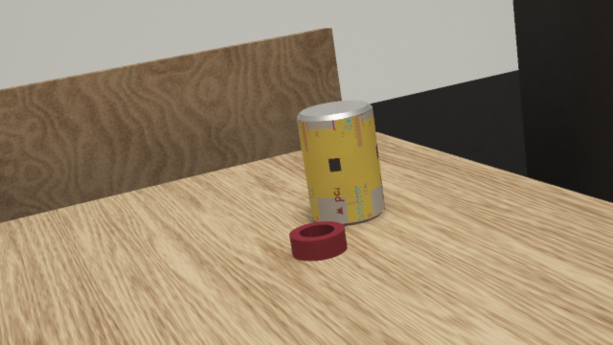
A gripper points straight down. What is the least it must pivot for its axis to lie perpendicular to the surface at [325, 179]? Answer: Around 90 deg
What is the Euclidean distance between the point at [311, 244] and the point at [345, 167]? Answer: Around 0.098 meters
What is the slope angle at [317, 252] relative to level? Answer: Around 90 deg
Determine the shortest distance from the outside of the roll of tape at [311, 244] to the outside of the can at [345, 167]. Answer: Around 0.034 meters
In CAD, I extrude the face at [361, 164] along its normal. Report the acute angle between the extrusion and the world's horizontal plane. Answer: Around 0 deg
